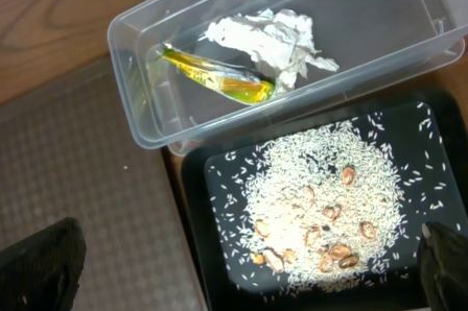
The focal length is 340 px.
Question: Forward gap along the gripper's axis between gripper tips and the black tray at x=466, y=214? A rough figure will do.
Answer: 18 centimeters from the fingertips.

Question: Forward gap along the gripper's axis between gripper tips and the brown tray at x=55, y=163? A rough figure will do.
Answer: 31 centimeters from the fingertips.

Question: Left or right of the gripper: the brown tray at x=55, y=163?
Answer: Pretty sure it's left.

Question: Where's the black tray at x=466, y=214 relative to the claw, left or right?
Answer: Should be right.

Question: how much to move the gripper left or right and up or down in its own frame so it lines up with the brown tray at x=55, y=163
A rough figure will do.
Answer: The in-plane displacement from the gripper axis to the brown tray at x=55, y=163 amounts to 25 centimeters to the left and 16 centimeters down.

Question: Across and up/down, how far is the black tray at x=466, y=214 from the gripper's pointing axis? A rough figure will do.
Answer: It's 21 centimeters to the right and 14 centimeters down.

